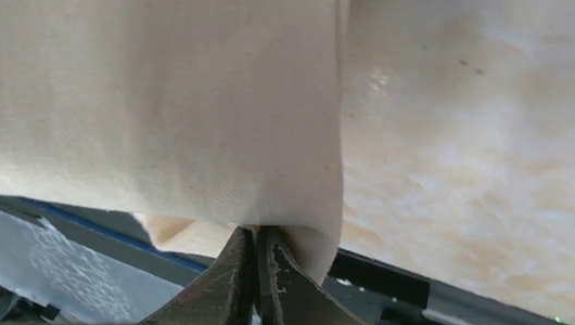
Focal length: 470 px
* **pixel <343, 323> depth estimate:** 7.6 centimetres
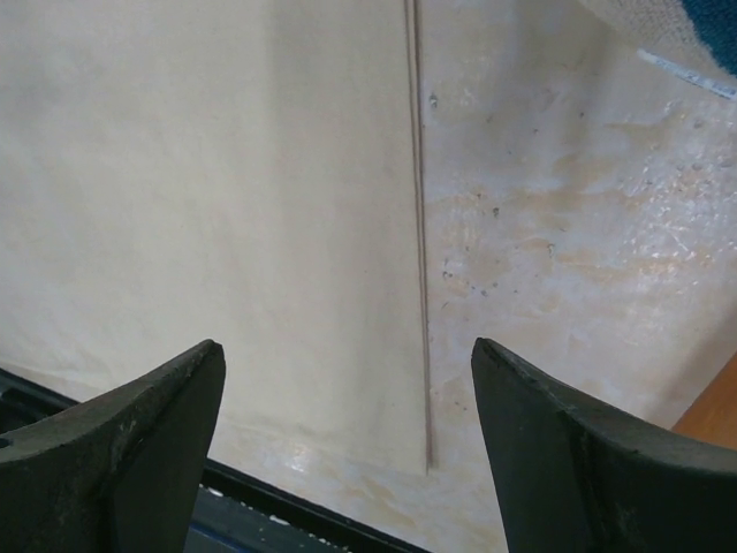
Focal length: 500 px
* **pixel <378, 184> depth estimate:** 24.2 centimetres
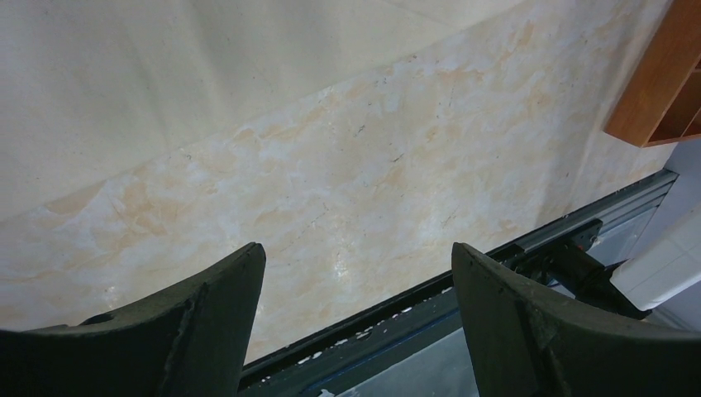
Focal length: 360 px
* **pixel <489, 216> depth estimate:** 43.0 centimetres
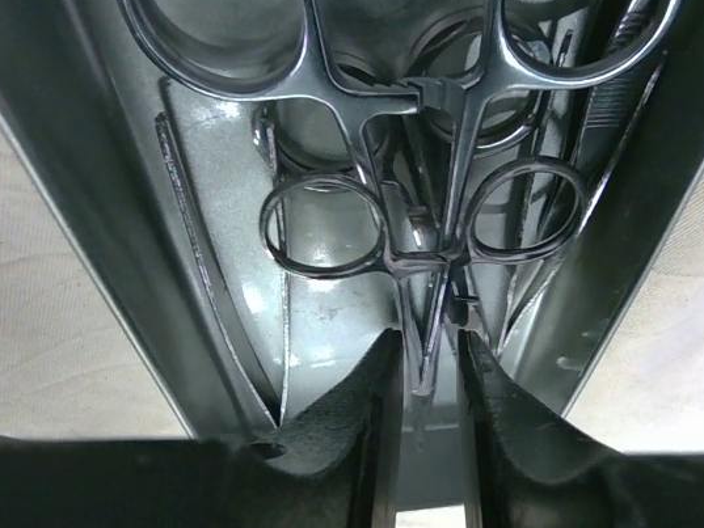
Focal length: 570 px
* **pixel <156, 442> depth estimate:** 3.6 centimetres
